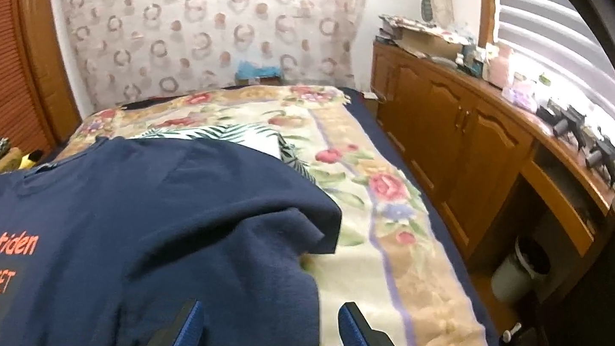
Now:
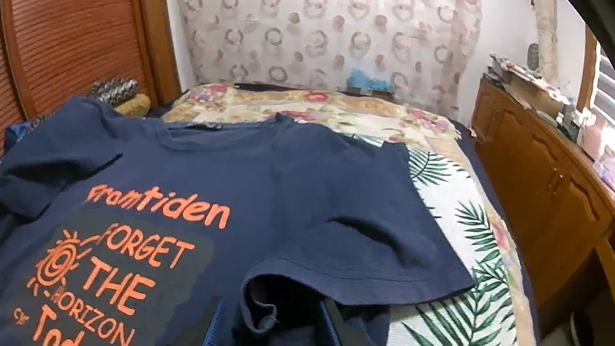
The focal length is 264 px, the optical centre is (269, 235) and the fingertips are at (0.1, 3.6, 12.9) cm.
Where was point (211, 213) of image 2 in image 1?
[28, 244]
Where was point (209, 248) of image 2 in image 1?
[22, 271]
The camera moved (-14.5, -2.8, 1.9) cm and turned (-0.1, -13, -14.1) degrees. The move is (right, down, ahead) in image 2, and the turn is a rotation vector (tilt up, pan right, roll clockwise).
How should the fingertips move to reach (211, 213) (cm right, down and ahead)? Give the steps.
In image 1: (28, 244)
Lens distortion: too large to triangulate
Depth ~ 21.3 cm
Right of the camera = (x - centre x) * depth / focal length = (211 - 269) * 21.3 / 264 = -4.7 cm
Down from the camera = (y - centre y) * depth / focal length = (213 - 235) * 21.3 / 264 = -1.8 cm
From the fingertips = (right, down, depth) - fingertips = (-4.7, -1.8, 21.3) - (0.1, 3.6, 12.9) = (-4.8, -5.4, 8.4) cm
If I closed now, would that point be between the fingertips? no
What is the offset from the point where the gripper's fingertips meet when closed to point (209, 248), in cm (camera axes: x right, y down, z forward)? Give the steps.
In image 1: (22, 271)
Lens distortion: too large to triangulate
Depth ~ 18.7 cm
Right of the camera ~ -4.4 cm
Down from the camera ~ 0.9 cm
From the fingertips = (right, down, depth) - fingertips = (-4.4, 0.9, 18.7) - (0.1, 3.6, 12.9) = (-4.5, -2.7, 5.8) cm
If I closed now, would that point be between the fingertips? no
